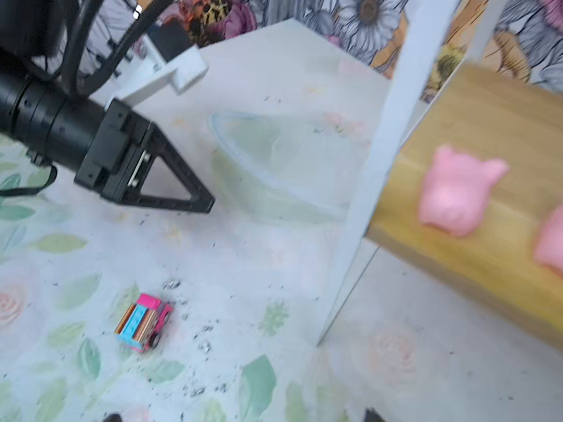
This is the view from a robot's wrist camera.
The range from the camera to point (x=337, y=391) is 292 millimeters.
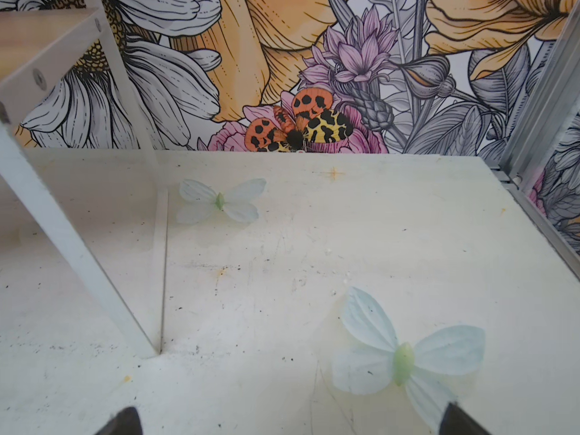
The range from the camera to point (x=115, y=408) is 178 millimeters.
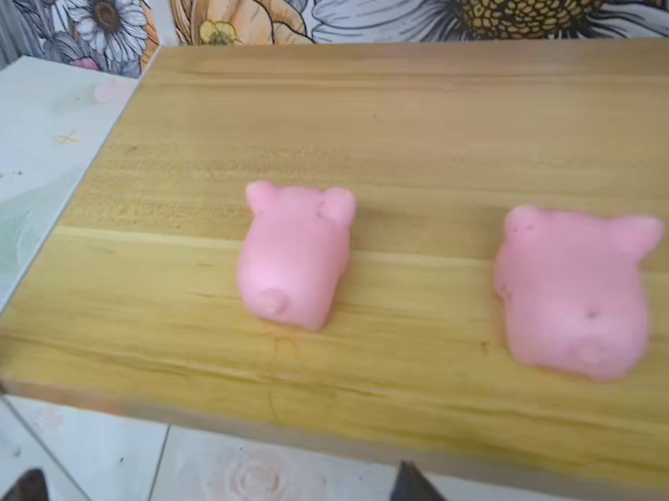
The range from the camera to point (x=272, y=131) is 212 millimeters.
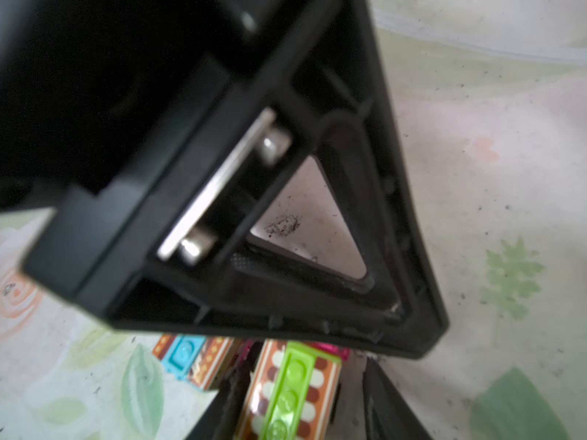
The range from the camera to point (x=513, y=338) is 90 millimeters.
